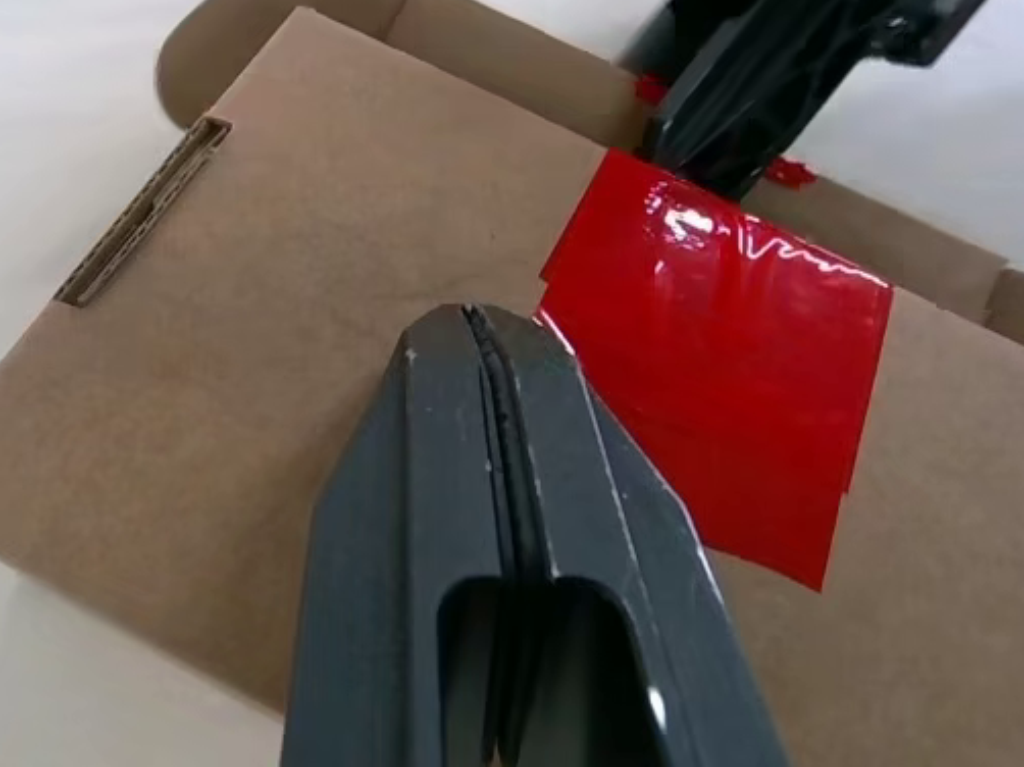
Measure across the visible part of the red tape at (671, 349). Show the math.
Physical span ~ 4.4 cm
Opposite edges: (547, 287), (857, 442)
Apparent span = sqrt((857 - 547)**2 + (442 - 287)**2) = 347 px
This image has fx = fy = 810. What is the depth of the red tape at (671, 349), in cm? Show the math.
Depth = focal length * physical span / apparent span = 810 * 4.4 / 347 = 10.3 cm
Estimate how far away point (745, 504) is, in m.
0.097
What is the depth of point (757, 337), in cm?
10.9
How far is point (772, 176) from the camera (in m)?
0.173
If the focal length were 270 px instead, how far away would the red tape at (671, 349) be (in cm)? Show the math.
Depth = focal length * physical span / apparent span = 270 * 4.4 / 347 = 3.4 cm
